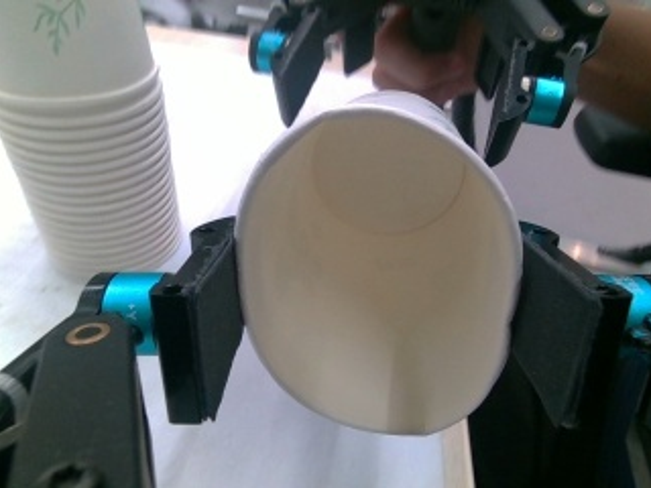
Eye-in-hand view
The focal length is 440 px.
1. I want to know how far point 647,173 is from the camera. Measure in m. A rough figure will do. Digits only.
0.34
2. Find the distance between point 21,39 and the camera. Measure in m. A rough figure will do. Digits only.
0.16
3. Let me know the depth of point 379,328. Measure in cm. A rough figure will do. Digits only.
12
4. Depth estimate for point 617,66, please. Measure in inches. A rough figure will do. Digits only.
11
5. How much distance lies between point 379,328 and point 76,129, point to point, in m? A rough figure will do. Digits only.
0.15
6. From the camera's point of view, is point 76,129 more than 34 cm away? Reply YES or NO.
NO
